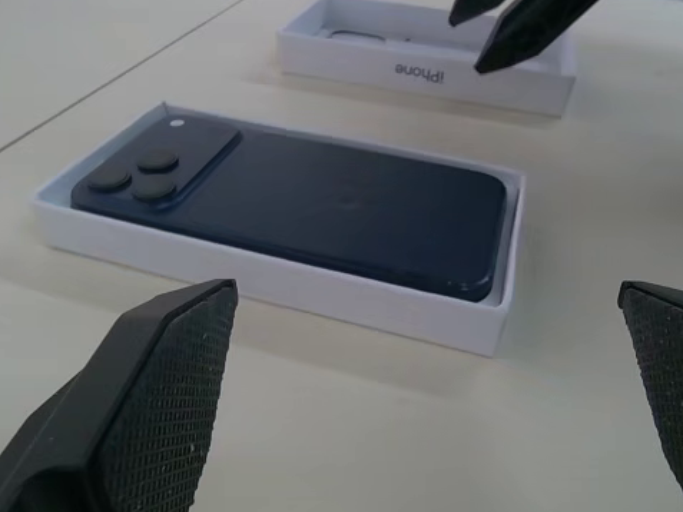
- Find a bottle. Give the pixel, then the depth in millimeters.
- No bottle visible
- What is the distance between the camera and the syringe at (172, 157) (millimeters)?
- Not in frame
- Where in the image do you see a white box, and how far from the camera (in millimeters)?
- (278, 276), 193mm
